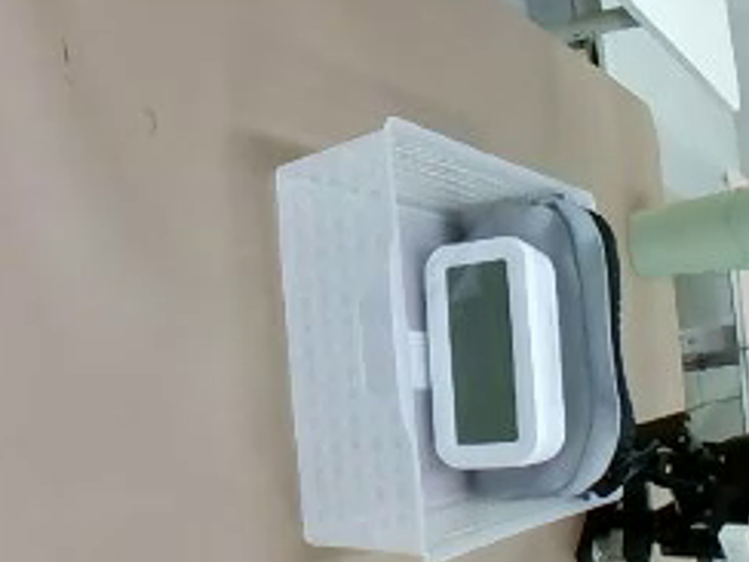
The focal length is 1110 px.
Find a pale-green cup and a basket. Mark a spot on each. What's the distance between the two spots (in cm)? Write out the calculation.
Pale-green cup: pixel (719, 225), depth ≈ 101.6 cm
Basket: pixel (363, 360), depth ≈ 52.5 cm
Difference in the image plane ≈ 33.0 cm
Depth difference = 101.6 − 52.5 = 49.1 cm
Total distance = √(difference in the image plane² + depth difference²) = √(33.0² + 49.1²) = 59.2 cm
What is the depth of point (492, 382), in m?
0.666
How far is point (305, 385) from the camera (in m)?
0.549
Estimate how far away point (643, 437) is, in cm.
87.1
